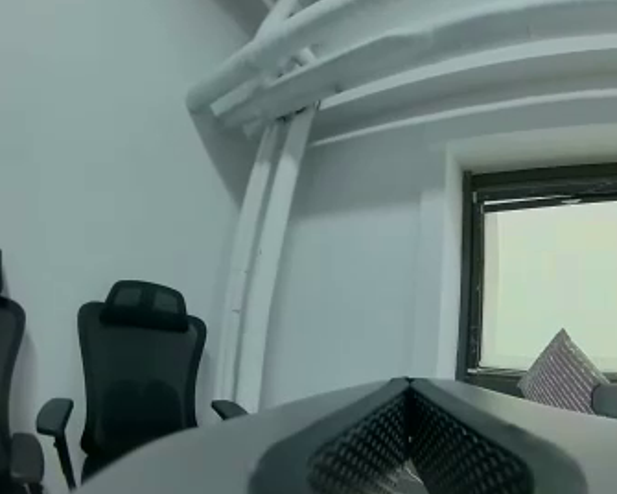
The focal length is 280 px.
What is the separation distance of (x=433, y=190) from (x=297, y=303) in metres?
0.758

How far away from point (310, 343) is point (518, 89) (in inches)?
52.66

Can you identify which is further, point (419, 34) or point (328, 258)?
point (328, 258)

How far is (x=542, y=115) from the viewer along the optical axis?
67.8 centimetres

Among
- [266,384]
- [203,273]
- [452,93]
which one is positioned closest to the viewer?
[452,93]

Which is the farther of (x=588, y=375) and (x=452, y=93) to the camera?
(x=452, y=93)

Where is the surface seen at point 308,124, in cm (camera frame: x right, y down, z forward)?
(-2.2, -56.7, 126.6)

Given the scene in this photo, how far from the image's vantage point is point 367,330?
97.7 centimetres

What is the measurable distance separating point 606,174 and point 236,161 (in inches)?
73.07

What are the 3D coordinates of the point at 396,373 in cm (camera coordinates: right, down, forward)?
(27.5, 43.1, 85.4)

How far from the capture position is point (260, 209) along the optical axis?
4.169 feet

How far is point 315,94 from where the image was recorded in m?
1.103

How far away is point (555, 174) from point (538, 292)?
1.704ft

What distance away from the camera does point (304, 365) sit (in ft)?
3.774

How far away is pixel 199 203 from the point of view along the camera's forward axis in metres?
1.476

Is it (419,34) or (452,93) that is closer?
(419,34)

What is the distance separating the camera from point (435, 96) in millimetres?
995

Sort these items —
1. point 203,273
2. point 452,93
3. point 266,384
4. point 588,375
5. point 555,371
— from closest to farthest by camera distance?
point 588,375 → point 555,371 → point 452,93 → point 266,384 → point 203,273

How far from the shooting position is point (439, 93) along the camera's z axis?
0.968m

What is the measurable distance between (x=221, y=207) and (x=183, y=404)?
3.175 feet

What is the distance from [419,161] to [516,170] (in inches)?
18.20

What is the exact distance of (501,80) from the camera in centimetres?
78.0

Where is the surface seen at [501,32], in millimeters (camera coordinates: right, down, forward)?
(518, -665, 564)
